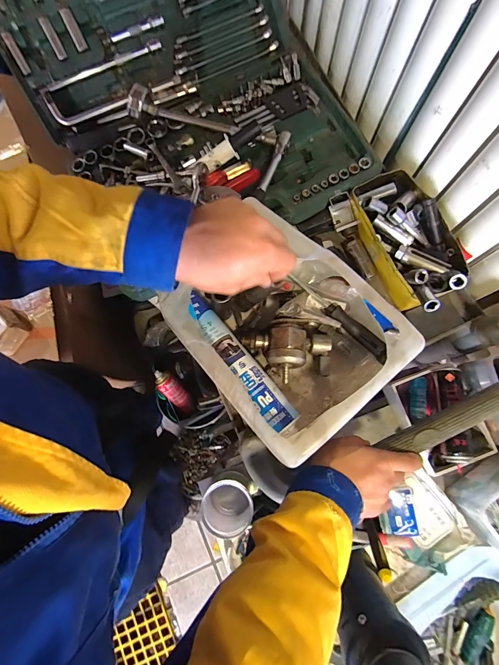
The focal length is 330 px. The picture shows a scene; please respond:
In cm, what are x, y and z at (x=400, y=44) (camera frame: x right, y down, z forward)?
(25.8, -49.4, 56.9)

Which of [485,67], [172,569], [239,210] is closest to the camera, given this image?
[239,210]

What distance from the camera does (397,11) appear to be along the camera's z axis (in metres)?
0.548

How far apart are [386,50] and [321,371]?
61.3cm

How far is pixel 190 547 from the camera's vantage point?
126.8cm

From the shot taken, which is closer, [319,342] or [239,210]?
[239,210]

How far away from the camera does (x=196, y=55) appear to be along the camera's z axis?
0.683 m

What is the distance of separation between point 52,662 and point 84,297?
94.7 cm

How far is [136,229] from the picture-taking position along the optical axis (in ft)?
0.906

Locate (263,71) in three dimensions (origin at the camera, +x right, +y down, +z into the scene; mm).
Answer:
(29, -546, 695)

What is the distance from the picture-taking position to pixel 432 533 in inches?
21.91

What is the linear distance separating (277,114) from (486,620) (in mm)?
962

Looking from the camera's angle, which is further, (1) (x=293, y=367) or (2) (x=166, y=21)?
(2) (x=166, y=21)

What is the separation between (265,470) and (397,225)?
1.517 ft

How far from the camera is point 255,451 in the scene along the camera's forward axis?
0.483 m

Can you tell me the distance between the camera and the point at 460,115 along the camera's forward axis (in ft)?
1.719

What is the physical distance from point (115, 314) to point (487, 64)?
109.6 cm

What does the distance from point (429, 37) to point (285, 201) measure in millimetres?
321

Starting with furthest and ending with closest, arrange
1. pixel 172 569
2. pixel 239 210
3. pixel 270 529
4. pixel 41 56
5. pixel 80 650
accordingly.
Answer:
pixel 172 569
pixel 41 56
pixel 270 529
pixel 239 210
pixel 80 650

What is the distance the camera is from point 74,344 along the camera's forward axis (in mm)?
960

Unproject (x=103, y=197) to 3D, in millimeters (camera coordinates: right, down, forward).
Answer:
(-127, -118, 289)

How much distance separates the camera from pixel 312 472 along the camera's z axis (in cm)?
41.9

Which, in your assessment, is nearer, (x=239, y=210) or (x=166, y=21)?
(x=239, y=210)
